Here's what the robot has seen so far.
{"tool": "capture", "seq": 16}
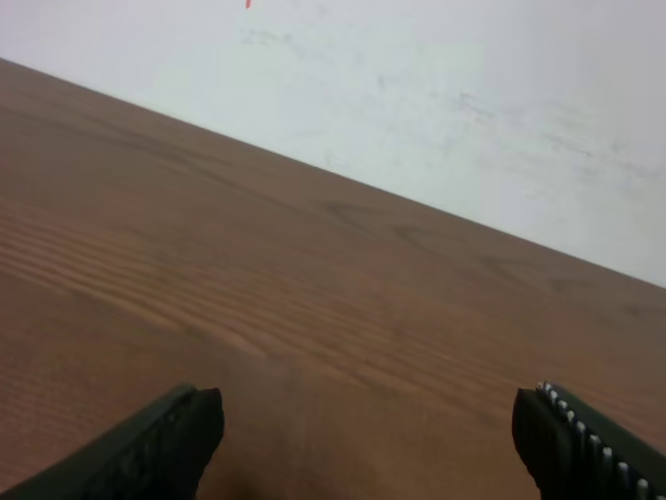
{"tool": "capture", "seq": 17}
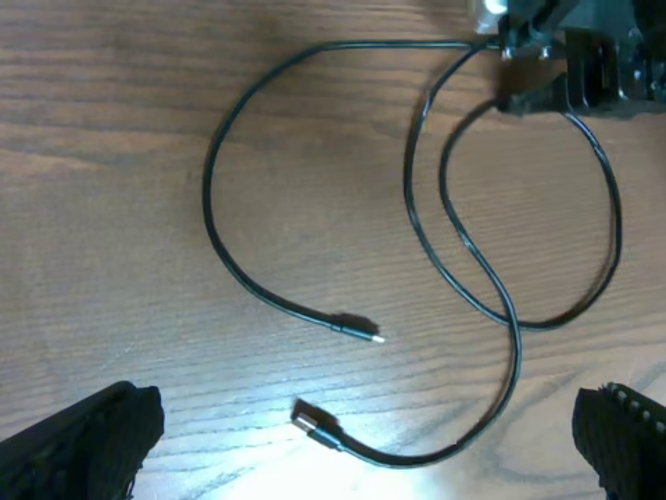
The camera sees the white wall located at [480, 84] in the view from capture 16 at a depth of 53.1 cm.
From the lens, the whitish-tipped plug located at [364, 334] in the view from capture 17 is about 28.6 cm away.
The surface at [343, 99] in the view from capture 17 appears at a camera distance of 29.5 cm.
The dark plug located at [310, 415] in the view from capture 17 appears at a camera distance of 27.9 cm.
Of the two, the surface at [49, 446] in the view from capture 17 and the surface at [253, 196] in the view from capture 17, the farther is the surface at [253, 196] in the view from capture 17.
